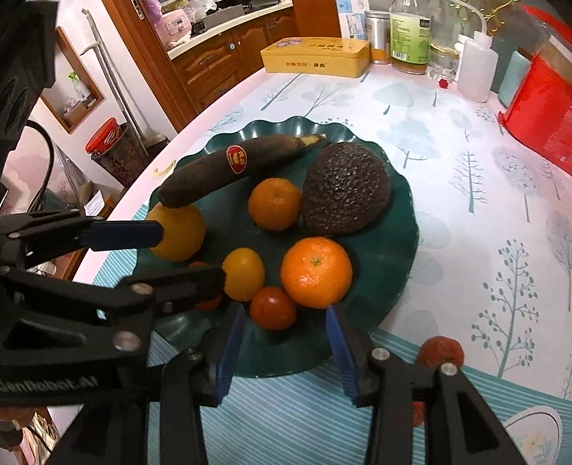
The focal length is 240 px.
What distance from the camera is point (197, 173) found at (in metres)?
0.166

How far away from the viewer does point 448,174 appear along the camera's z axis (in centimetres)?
19.7

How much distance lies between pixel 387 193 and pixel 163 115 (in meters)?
1.260

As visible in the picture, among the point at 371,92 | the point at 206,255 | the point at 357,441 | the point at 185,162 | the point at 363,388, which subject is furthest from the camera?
the point at 371,92

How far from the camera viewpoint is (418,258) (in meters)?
0.164

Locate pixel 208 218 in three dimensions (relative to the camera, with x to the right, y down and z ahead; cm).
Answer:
(-7.1, -1.4, 21.2)

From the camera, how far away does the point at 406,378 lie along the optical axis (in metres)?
0.061

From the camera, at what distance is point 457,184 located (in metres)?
0.189

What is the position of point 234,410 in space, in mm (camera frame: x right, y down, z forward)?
(-37, 125, 133)

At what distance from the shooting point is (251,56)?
1.198m

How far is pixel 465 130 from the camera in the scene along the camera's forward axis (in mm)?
225

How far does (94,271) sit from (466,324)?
38.6 cm

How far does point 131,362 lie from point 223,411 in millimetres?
129

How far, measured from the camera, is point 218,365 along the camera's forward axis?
0.236 feet

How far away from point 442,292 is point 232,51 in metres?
1.482

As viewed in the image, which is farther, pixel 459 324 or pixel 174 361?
pixel 459 324

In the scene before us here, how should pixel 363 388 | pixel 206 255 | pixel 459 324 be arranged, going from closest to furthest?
1. pixel 363 388
2. pixel 459 324
3. pixel 206 255

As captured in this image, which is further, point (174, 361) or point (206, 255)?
point (206, 255)

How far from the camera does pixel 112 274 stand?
0.707 ft

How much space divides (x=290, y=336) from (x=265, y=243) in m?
0.076

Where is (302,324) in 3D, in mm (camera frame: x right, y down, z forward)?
(11, 60, 149)

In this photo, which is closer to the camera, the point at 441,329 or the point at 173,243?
the point at 441,329

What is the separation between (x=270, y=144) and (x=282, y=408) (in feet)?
0.698
